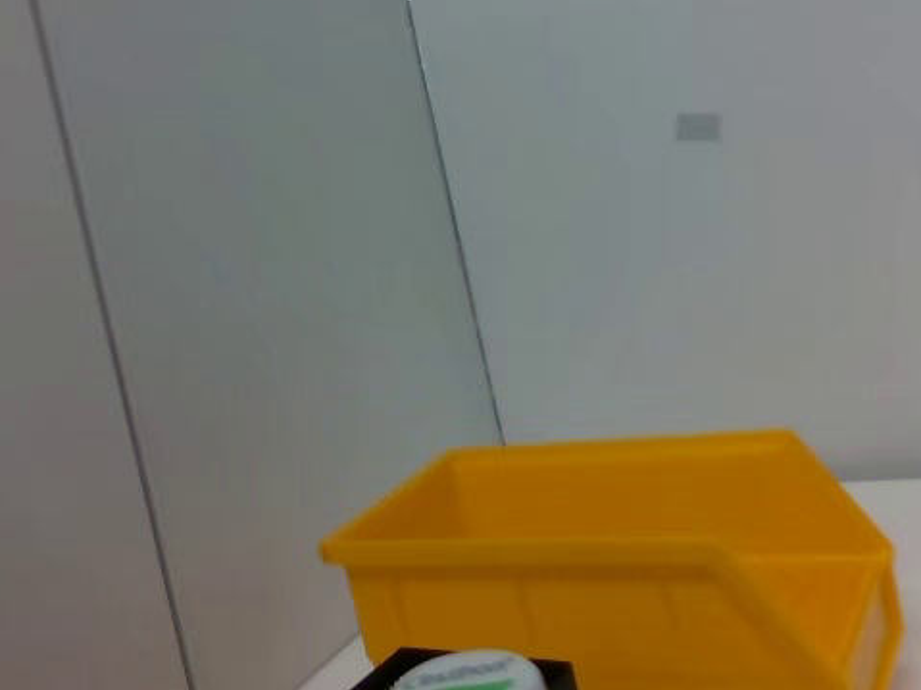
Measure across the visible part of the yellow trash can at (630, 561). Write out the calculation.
True size ~ 25.3 cm
Edge pixels: (323, 561), (893, 561)
Apparent size = 893 - 323 = 570 px
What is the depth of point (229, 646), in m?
0.643
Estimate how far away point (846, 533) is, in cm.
54.1
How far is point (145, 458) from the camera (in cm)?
61.3
